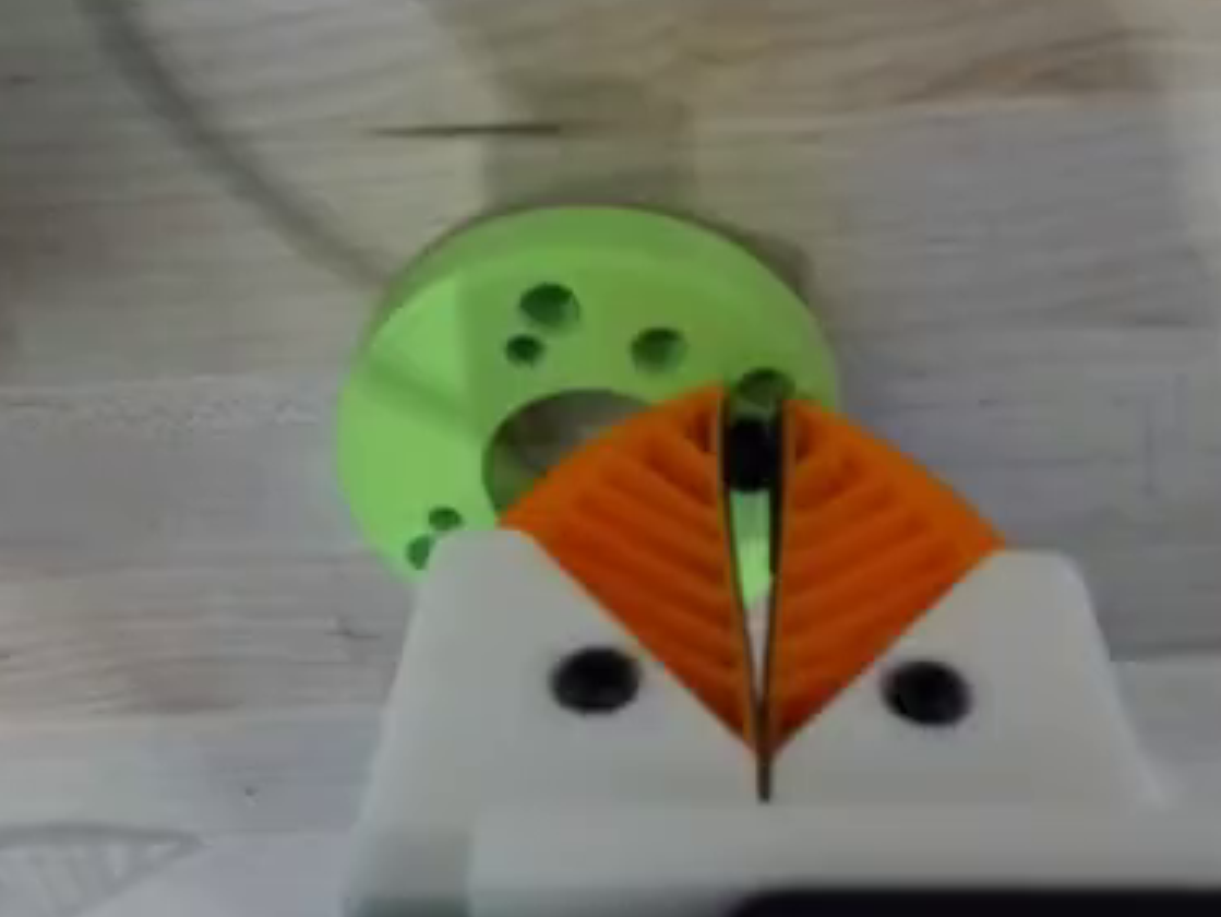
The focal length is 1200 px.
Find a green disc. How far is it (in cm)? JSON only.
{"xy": [574, 302], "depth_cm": 19.4}
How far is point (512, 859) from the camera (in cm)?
9.8
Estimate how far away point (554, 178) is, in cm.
19.6
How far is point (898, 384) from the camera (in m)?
0.223
